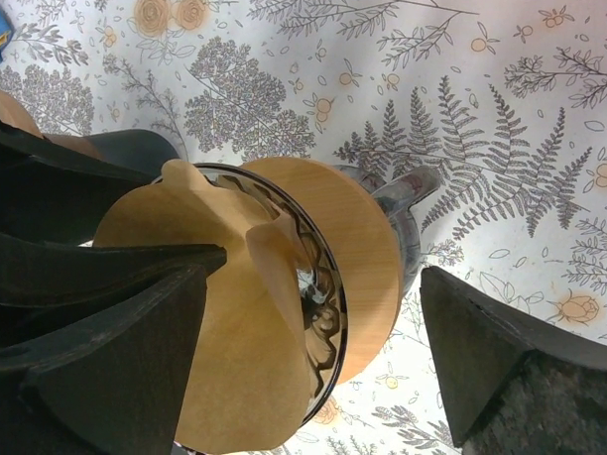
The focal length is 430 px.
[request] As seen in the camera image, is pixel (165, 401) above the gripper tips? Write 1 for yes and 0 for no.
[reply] 0
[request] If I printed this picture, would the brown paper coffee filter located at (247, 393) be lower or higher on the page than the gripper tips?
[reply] lower
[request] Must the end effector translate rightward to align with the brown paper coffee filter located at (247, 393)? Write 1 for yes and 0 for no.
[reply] 0
